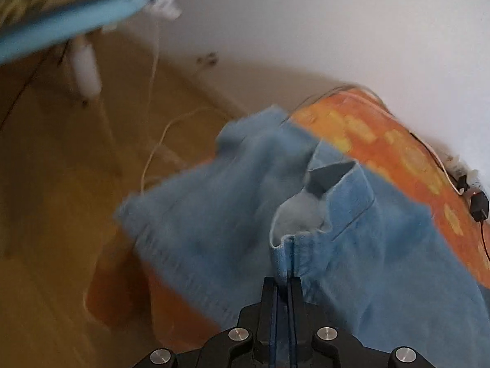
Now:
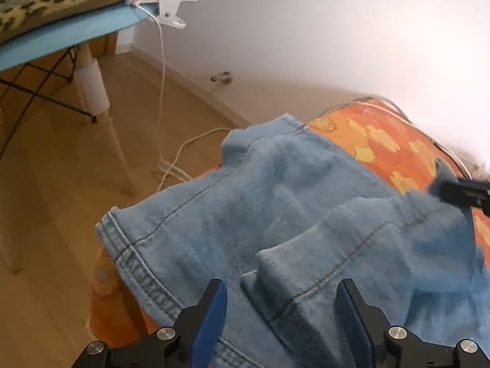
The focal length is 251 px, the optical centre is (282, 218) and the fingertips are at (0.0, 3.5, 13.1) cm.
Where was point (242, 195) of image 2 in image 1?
[237, 184]
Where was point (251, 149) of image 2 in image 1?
[244, 144]
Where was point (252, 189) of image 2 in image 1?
[246, 178]
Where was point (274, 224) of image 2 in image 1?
[263, 206]
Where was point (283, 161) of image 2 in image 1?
[271, 154]
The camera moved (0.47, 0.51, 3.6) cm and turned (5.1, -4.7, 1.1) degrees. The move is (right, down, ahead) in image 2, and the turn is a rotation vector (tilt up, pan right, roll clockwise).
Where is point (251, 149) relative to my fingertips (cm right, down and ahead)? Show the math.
In image 1: (244, 144)
Lens distortion: too large to triangulate
Depth ≈ 17.0 cm
Right of the camera ≈ -2.2 cm
Down from the camera ≈ -4.8 cm
Offset = (right, down, depth) - fingertips = (-2.2, -4.8, 17.0) - (0.0, 3.5, 13.1) = (-2.2, -8.3, 3.9) cm
Between the fingers? no
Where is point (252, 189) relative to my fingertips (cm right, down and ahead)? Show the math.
In image 1: (246, 178)
Lens distortion: too large to triangulate
Depth ≈ 15.3 cm
Right of the camera = (x - centre x) * depth / focal length = (252 - 282) * 15.3 / 251 = -1.8 cm
Down from the camera = (y - centre y) * depth / focal length = (189 - 218) * 15.3 / 251 = -1.8 cm
Offset = (right, down, depth) - fingertips = (-1.8, -1.8, 15.3) - (0.0, 3.5, 13.1) = (-1.8, -5.3, 2.2) cm
Between the fingers? no
